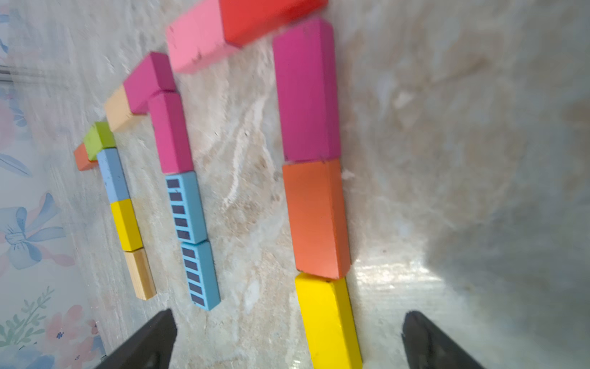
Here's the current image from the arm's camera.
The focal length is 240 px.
<question>From the camera's viewpoint, is the point at (429,169) closer in than the point at (21,241)?
(a) No (b) Yes</question>
<answer>b</answer>
<question>Looking at this photo, would you say the point at (244,204) is nearer to the camera than the point at (494,159)?
(a) No (b) Yes</question>
<answer>a</answer>
<question>What's the camera depth reading for the point at (126,311)?
(a) 67.1 inches (b) 137.6 inches (c) 15.9 inches (d) 32.7 inches</question>
<answer>c</answer>
<question>Give me the depth of the point at (263,348).
(a) 8.1 inches (b) 14.2 inches</question>
<answer>a</answer>
<question>From the camera, how far is the point at (253,270)?
(a) 7.6 inches (b) 27.3 inches (c) 14.4 inches (d) 4.0 inches</question>
<answer>a</answer>
<question>Please give distance of the point at (21,241) from the point at (126,311).
(a) 16.1 inches (b) 25.8 inches</question>
<answer>a</answer>
<question>Can you estimate how far the point at (429,169) is from the point at (253,270)?
(a) 5.7 inches (b) 3.3 inches (c) 1.9 inches</question>
<answer>a</answer>
<question>Find the distance between the point at (494,159) and the point at (263,348).
(a) 0.8 inches (b) 8.1 inches (c) 1.7 inches (d) 3.8 inches</question>
<answer>b</answer>
